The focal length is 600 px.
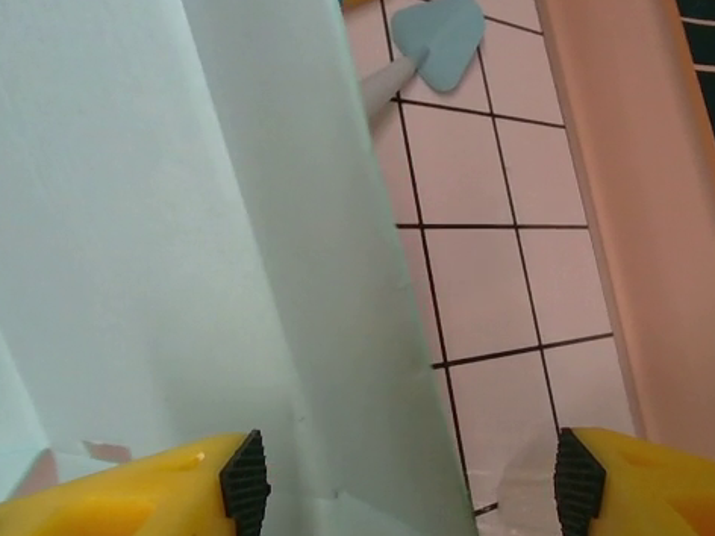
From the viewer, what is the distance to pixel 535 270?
0.486m

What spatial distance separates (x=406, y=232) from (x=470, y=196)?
75 millimetres

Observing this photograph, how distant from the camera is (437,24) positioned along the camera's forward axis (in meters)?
0.468

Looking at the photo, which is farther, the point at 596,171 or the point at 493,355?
the point at 596,171

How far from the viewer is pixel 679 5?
0.496m

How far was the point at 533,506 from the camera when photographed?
1.250ft

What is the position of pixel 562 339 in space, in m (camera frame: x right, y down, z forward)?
(0.169, 0.059, 0.485)

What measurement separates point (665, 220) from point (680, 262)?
40mm

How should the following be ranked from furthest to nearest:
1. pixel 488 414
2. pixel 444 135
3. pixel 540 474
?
pixel 444 135, pixel 488 414, pixel 540 474

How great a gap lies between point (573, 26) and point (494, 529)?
1.554ft

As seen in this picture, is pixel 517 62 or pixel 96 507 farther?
pixel 517 62

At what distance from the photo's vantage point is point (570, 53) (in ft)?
1.901

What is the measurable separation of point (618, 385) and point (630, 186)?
182mm

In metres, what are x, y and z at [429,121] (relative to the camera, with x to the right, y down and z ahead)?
(0.056, -0.114, 0.459)

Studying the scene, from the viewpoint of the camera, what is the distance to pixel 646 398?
526mm

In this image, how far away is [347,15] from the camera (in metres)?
0.439

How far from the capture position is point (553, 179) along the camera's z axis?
52.8 centimetres

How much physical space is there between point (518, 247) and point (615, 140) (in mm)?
168

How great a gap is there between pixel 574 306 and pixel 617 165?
151 millimetres

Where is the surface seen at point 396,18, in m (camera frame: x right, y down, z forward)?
(0.031, -0.196, 0.461)

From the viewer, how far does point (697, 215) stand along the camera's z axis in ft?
1.610

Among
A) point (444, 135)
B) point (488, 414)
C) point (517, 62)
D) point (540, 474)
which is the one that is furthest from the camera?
point (517, 62)

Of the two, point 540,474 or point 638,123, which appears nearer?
point 540,474
